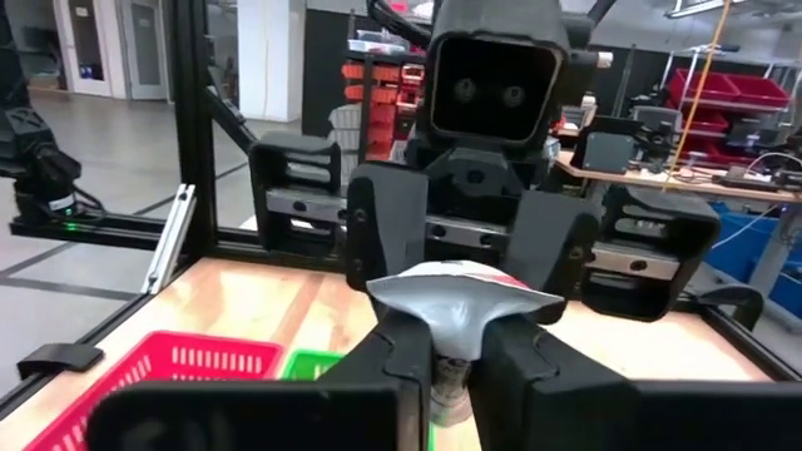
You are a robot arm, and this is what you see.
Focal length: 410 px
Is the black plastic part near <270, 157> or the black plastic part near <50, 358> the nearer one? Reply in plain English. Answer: When the black plastic part near <270, 157> and the black plastic part near <50, 358> are compared by distance to the camera, the closer is the black plastic part near <270, 157>.
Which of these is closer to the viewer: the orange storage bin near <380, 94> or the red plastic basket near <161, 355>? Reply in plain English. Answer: Measured from the camera, the closer of the orange storage bin near <380, 94> and the red plastic basket near <161, 355> is the red plastic basket.
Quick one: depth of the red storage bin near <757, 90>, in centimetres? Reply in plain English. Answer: The camera depth at the red storage bin near <757, 90> is 384.5 cm.
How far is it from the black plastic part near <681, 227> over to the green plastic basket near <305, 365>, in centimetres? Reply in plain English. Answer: From the black plastic part near <681, 227> to the green plastic basket near <305, 365> it is 28.1 cm.
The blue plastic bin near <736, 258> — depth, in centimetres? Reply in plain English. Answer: In camera coordinates, the blue plastic bin near <736, 258> has a depth of 275.7 cm.
